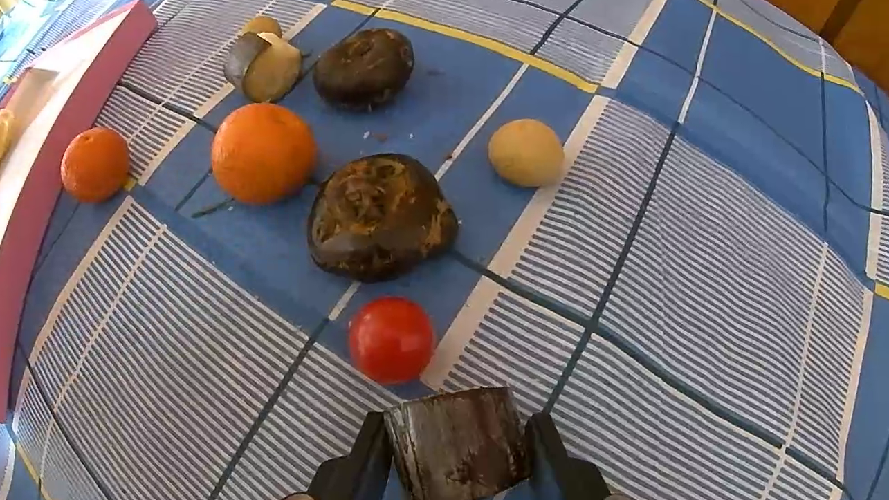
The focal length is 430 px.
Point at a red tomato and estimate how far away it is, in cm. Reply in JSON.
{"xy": [391, 341], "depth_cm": 11.9}
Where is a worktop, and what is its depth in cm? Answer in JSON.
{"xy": [708, 214], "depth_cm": 15.2}
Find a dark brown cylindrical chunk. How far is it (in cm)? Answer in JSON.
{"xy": [456, 446], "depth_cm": 9.8}
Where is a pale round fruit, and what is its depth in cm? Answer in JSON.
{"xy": [526, 151], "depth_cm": 14.3}
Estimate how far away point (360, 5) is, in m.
0.195
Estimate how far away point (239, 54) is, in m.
0.149
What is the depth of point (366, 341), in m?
0.121
